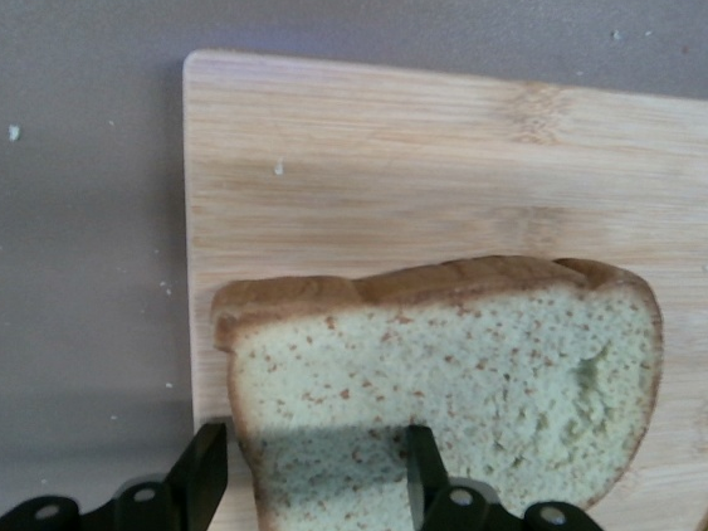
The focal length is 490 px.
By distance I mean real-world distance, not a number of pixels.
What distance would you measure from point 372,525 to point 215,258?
0.339ft

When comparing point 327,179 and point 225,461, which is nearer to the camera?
point 327,179

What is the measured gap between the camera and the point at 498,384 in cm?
15.4

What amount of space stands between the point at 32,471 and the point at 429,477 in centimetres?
13.5

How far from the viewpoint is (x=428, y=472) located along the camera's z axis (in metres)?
0.126

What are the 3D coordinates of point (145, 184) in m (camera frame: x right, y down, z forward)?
(-0.060, -0.023, 0.139)

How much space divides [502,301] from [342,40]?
0.088 m

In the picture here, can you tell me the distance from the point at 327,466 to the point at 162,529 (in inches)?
2.35

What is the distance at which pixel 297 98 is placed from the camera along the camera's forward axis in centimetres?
12.9

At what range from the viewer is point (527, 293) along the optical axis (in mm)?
145

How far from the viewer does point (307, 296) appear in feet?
0.447

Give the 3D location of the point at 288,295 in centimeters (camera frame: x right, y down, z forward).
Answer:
(-1.8, 0.8, 13.6)

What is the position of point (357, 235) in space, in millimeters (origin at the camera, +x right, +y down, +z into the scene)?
(1, -9, 145)

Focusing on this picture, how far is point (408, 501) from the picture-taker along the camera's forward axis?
16.1 cm

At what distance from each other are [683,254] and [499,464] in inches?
3.92

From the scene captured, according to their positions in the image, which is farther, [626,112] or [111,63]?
[626,112]

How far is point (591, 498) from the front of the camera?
0.595 feet

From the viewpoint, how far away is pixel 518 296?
145 millimetres

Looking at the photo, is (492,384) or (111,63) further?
(492,384)

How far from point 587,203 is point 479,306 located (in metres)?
0.053

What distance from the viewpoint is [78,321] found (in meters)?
0.148
